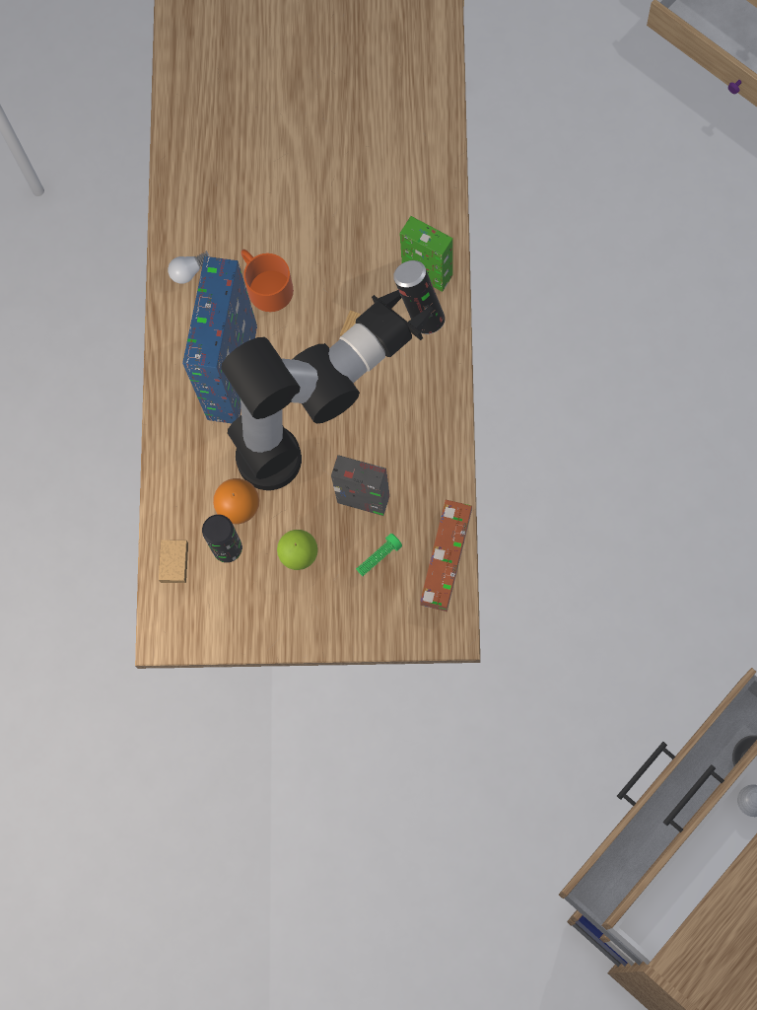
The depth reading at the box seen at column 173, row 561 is 10 ft.
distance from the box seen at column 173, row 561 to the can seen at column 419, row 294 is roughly 2 ft
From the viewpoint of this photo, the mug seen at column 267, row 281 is 10 ft away.
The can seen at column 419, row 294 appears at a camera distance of 9 ft.
